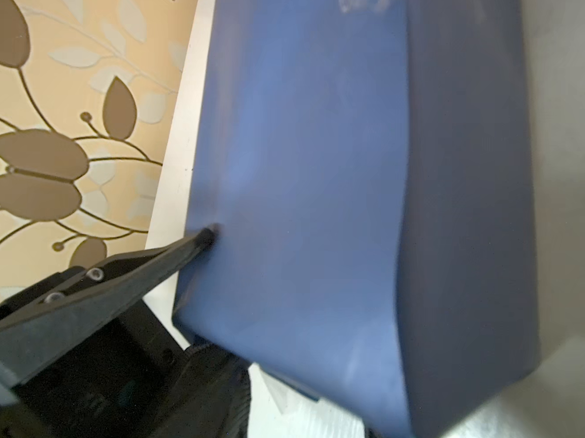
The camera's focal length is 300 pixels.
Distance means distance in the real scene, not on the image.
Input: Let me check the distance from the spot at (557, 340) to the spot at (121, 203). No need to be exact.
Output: 70 cm
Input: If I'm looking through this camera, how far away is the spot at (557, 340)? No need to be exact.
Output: 9 cm
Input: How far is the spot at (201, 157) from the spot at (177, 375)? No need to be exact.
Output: 10 cm
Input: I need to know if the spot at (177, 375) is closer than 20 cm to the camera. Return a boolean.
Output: true
